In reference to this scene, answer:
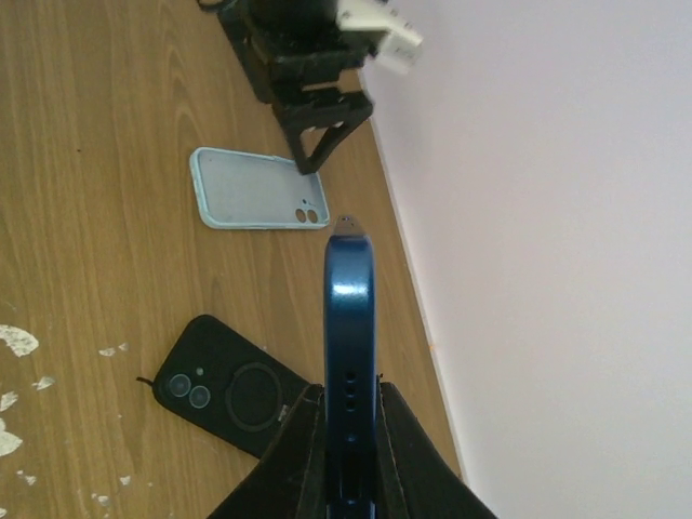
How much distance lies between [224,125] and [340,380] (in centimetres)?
39.7

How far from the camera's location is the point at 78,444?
0.857 feet

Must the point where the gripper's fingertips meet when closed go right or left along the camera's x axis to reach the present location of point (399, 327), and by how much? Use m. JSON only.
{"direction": "right", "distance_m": 0.064}

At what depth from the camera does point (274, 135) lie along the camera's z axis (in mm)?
460

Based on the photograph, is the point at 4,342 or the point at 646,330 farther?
the point at 646,330

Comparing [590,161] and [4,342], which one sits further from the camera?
[590,161]

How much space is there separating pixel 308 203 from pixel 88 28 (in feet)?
0.800

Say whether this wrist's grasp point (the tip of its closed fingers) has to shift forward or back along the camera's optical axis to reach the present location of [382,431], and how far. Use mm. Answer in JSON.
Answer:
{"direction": "back", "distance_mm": 25}

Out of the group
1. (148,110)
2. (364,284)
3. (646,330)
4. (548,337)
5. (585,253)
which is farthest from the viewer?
(548,337)

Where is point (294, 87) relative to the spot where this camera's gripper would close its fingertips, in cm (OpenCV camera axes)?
(-3.4, -14.2, 16.9)

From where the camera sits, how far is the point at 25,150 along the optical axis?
285 millimetres

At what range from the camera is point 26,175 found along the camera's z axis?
28.1 centimetres

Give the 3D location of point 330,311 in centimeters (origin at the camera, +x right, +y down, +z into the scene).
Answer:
(-0.3, 0.8, 6.8)

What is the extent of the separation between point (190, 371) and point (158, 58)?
11.01 inches

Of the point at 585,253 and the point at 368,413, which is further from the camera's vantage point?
the point at 585,253

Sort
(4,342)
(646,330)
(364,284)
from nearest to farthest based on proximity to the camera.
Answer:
(364,284)
(4,342)
(646,330)

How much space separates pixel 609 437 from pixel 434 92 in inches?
18.16

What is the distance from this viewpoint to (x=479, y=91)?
1.717 ft

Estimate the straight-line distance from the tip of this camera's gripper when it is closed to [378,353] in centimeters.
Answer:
39.6

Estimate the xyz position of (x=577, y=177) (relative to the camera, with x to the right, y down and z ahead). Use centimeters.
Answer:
(24.8, -9.0, 45.3)

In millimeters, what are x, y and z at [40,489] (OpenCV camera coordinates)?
(-178, 132, 243)

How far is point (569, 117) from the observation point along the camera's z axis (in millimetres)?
455

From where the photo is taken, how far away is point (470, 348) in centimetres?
55.1

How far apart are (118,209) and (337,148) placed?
0.952 ft

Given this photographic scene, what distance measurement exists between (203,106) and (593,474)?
0.560 metres

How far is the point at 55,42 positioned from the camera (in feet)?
1.048

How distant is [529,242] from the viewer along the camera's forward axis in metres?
0.491
